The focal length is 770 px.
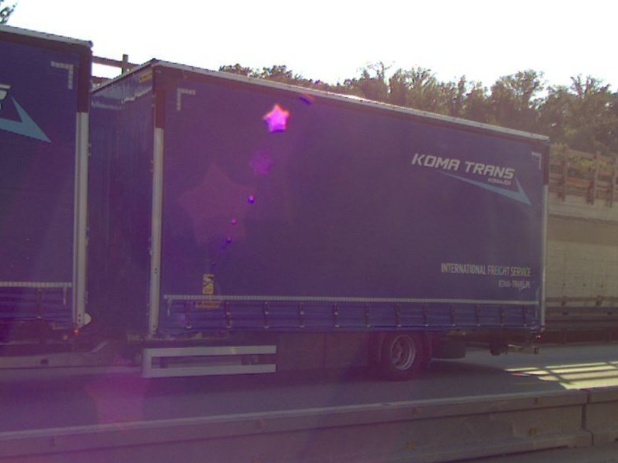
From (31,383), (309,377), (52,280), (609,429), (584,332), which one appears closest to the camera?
(609,429)

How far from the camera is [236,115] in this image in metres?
9.95

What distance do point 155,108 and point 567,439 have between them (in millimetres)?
5701

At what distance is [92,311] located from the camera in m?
8.57

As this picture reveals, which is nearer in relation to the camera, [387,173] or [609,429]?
[609,429]

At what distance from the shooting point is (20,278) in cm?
806

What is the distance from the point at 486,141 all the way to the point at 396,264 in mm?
2792

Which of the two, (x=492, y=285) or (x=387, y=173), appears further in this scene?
(x=492, y=285)

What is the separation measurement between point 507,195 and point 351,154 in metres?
3.48

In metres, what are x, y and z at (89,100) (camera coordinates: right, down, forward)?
(-2.52, -1.45, 8.61)

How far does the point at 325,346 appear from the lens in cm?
1085

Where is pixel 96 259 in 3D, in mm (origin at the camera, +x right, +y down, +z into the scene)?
(-2481, 302, 8677)

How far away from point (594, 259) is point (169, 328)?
23549 millimetres

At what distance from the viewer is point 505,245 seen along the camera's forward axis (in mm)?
13383

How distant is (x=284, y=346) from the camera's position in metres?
10.3

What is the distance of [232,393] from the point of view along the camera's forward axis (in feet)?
30.8

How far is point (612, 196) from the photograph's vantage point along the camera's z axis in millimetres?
28308

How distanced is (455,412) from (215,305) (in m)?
3.98

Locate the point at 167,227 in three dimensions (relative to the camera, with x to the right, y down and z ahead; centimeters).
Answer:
(-174, -5, 927)

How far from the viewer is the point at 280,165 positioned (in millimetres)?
10405

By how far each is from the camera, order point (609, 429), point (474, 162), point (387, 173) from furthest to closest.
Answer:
point (474, 162) > point (387, 173) > point (609, 429)

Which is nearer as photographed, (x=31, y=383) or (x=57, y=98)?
(x=57, y=98)

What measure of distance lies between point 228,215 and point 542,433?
4544 mm
